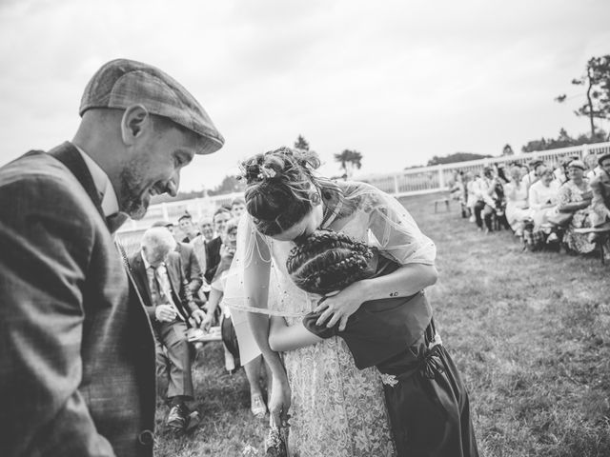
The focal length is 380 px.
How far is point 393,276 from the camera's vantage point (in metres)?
1.72

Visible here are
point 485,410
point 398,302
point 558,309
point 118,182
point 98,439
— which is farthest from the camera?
point 558,309

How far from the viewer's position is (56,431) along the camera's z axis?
78 cm

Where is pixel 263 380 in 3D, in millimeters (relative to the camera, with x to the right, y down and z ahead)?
(-481, 1765, 4383)

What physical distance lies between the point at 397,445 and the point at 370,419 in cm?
16

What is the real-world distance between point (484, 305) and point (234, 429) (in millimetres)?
3913

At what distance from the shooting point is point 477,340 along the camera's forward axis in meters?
4.44

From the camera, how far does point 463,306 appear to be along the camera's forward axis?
5621 millimetres

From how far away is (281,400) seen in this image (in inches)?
77.0

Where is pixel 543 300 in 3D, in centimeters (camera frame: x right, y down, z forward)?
(342, 103, 541)

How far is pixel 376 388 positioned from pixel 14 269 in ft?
5.13

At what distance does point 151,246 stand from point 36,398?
3.98 metres

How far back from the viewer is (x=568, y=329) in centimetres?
434

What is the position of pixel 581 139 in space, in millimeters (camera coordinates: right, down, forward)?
(21941, -7062, 29906)

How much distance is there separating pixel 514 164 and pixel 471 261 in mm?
5289

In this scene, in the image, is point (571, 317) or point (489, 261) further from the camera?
point (489, 261)

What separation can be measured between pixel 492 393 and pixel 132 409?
3.34 metres

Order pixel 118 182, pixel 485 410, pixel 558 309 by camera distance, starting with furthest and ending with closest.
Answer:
1. pixel 558 309
2. pixel 485 410
3. pixel 118 182

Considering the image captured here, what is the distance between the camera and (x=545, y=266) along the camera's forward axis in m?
7.01

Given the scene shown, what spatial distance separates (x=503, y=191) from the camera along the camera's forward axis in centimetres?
1128

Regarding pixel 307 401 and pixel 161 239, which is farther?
pixel 161 239

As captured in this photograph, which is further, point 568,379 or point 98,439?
point 568,379

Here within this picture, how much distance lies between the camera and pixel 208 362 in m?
5.28
